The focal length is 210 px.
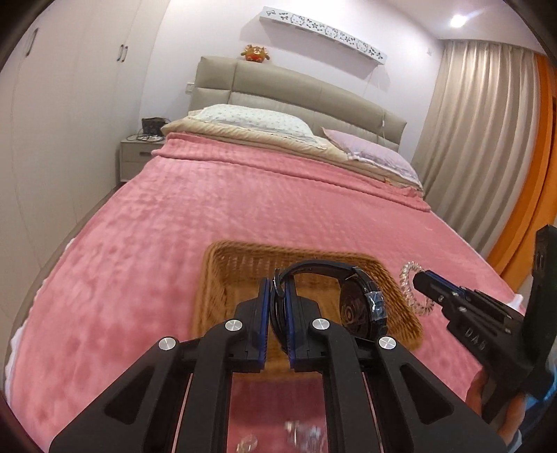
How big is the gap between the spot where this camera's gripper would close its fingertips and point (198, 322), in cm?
10.4

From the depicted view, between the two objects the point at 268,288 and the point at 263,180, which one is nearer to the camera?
the point at 268,288

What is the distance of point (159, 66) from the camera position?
1186 mm

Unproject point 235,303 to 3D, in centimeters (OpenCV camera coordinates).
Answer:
(-5.8, 9.8, 27.2)

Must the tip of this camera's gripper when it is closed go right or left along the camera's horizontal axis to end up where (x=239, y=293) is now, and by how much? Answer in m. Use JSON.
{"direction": "left", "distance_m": 0.054}

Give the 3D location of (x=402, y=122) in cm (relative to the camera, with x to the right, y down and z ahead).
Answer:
(118.8, -103.1, 161.2)

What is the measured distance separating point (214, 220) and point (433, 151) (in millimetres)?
2355

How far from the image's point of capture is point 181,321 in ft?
0.753

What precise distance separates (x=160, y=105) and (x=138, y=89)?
26.7 cm

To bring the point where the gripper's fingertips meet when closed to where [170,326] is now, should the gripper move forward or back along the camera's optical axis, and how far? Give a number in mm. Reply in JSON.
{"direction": "forward", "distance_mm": 87}

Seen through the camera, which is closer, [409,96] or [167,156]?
[167,156]

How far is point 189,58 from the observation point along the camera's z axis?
1.218m

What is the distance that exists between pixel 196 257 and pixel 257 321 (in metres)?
0.280

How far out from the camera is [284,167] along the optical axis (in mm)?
909

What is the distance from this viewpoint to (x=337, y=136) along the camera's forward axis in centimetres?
129.6

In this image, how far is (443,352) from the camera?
0.846ft

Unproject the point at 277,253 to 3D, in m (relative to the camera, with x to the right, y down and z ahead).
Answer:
(-0.001, 0.032, 0.307)

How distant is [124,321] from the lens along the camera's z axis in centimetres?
19.6

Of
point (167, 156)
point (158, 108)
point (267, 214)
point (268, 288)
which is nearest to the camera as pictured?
point (268, 288)

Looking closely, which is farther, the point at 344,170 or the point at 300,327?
the point at 344,170

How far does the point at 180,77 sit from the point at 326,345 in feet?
6.488

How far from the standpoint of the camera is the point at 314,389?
0.196 m

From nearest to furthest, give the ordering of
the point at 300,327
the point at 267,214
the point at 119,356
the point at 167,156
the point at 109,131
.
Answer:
the point at 300,327 → the point at 119,356 → the point at 267,214 → the point at 167,156 → the point at 109,131

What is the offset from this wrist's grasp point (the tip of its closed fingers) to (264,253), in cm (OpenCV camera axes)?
(-1.9, -0.2, 17.3)

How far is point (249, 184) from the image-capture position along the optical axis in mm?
674

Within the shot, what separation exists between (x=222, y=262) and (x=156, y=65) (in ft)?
6.346

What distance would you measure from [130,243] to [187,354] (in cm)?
33.3
